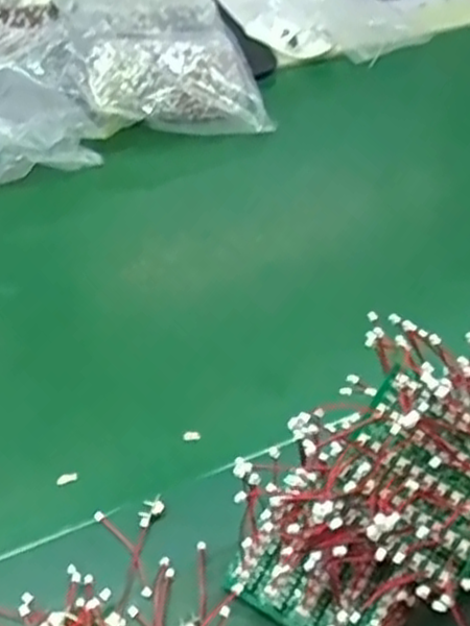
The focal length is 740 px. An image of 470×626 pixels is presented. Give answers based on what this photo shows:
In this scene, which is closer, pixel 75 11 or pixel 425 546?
pixel 425 546

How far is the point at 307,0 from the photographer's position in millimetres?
840

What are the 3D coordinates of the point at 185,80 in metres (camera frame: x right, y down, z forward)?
(-0.045, -0.210, 0.664)

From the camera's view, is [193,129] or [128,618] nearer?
[128,618]

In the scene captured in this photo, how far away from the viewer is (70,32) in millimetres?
623

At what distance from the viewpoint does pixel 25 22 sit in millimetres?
746

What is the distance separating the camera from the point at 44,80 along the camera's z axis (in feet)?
1.97

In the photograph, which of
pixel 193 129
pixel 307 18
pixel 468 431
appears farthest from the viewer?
pixel 307 18

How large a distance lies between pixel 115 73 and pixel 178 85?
56 mm

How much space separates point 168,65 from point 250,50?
0.582 feet

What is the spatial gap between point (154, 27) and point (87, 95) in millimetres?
130

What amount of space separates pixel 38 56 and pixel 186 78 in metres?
0.13

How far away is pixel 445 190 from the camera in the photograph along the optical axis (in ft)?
4.76

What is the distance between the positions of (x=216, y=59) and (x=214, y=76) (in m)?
0.02

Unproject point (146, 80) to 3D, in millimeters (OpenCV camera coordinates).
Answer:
(-79, -209, 660)

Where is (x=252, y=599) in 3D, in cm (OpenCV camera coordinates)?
(0.9, 14.9, 38.7)

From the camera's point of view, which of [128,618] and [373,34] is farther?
[373,34]

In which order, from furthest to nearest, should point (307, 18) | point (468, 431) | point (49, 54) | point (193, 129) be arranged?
point (307, 18)
point (193, 129)
point (49, 54)
point (468, 431)

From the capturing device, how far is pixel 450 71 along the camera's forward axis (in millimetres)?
1166

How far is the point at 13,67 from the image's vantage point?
58.4 cm

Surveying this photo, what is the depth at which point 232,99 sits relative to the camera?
0.68m

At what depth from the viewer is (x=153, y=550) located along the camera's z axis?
410 millimetres

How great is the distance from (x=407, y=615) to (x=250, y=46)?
24.57 inches
